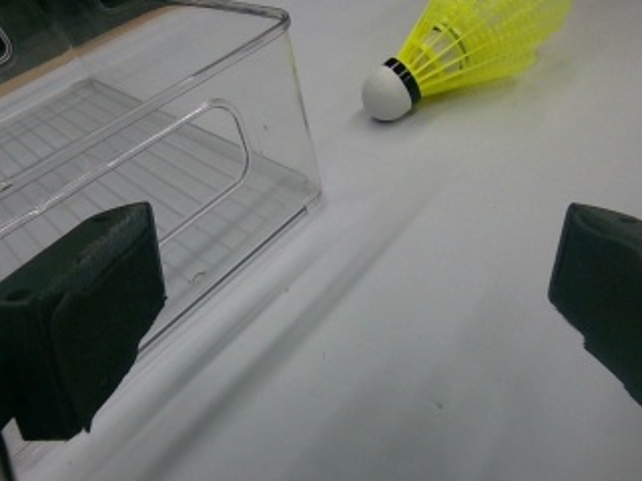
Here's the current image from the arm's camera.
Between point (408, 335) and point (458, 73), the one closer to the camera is point (408, 335).
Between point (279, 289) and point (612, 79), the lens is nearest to point (279, 289).
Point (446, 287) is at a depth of 15 cm.
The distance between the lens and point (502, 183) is 18 cm.
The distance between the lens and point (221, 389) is 14 cm.
